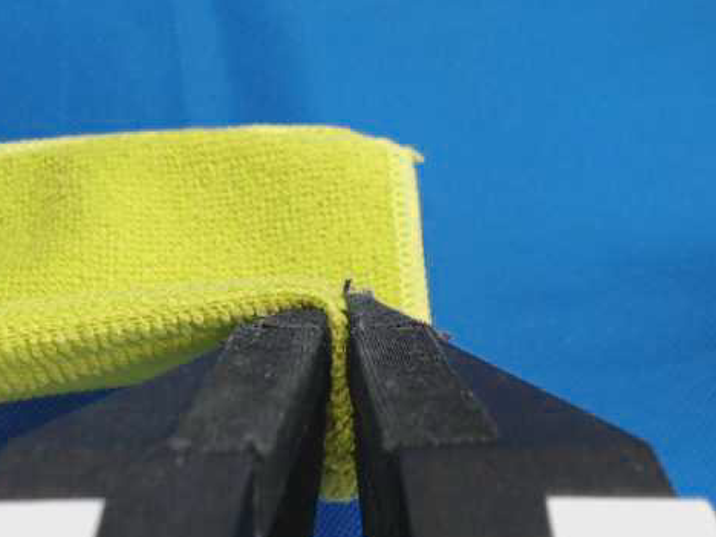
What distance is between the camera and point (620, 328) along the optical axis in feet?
0.787

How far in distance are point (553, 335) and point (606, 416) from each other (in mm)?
23

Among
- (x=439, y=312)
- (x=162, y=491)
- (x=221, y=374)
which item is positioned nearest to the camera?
(x=162, y=491)

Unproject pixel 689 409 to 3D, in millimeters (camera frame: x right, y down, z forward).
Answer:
(79, 33, 233)

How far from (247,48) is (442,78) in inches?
2.13

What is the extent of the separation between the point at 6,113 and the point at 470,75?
12.5cm

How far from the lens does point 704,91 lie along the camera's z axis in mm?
268

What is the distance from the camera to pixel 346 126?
0.259 meters

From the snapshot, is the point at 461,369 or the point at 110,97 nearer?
the point at 461,369

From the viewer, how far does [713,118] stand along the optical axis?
0.867 feet

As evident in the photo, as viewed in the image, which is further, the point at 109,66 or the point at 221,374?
the point at 109,66

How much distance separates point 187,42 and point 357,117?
0.052 m

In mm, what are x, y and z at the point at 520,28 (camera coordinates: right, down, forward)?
(45, -67, 273)

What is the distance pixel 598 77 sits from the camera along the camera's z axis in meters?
0.268

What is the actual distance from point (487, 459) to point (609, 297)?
0.569 ft

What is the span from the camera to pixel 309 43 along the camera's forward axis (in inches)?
10.57

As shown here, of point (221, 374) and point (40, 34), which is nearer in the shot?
point (221, 374)

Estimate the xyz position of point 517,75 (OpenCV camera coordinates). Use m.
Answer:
(0.043, -0.052, 0.267)

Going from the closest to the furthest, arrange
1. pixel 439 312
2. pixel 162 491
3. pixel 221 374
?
pixel 162 491
pixel 221 374
pixel 439 312

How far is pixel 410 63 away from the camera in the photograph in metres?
0.267

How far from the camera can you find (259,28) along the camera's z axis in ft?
0.886

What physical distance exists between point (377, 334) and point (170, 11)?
17.3cm

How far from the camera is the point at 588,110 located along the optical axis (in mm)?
264
